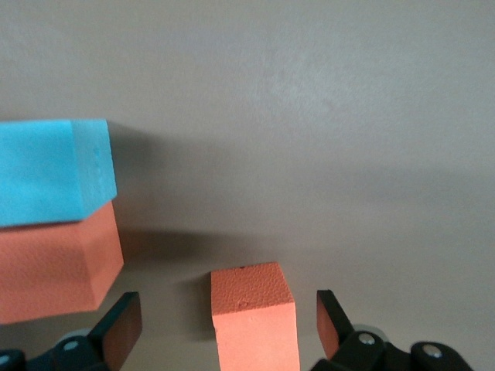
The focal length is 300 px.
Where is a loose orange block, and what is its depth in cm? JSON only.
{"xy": [254, 317], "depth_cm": 20.9}
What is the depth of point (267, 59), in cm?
22.5
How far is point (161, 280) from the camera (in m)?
0.256
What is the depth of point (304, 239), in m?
0.263
